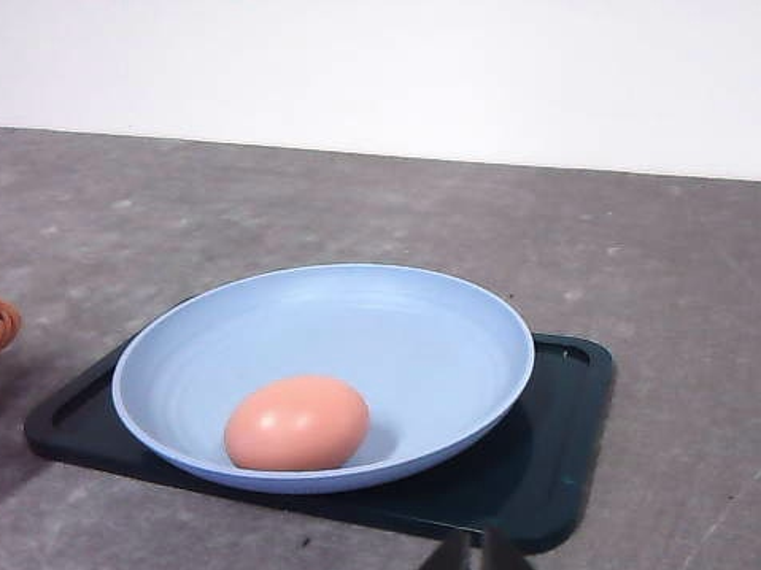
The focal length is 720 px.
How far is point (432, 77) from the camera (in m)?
0.70
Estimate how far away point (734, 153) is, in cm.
66.5
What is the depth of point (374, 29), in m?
0.69
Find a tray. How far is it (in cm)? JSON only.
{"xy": [520, 483], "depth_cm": 31.0}
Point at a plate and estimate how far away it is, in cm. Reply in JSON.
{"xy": [436, 351], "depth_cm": 39.0}
